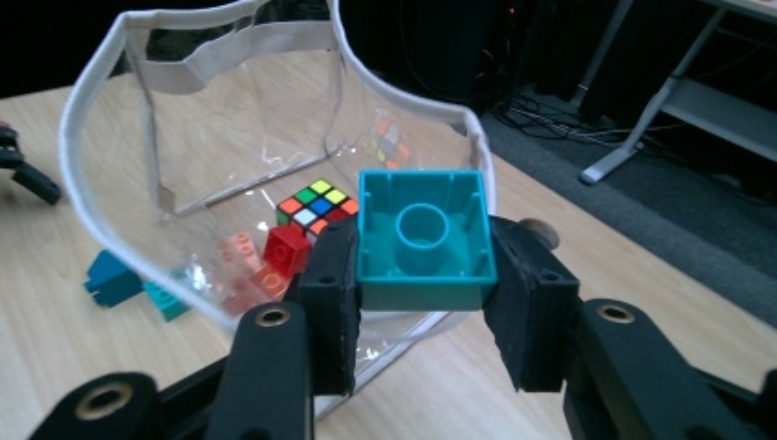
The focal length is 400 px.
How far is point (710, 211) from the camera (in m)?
1.620
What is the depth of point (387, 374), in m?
0.310
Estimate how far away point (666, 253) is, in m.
1.409
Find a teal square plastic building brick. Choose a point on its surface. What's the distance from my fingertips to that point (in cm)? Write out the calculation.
Where the fingertips would meet: pixel (419, 243), depth ~ 11.2 cm
Teal square plastic building brick: pixel (424, 252), depth ~ 8.9 cm
Forward = object depth - fingertip depth = 8.9 - 11.2 = -2.3 cm
Right of the fingertips ~ -0.1 cm
Down from the fingertips ~ 0.0 cm
Total distance = sqrt(forward**2 + right**2 + down**2) = sqrt((-2.3)**2 + (-0.1)**2 + 0.0**2) = 2.3 cm
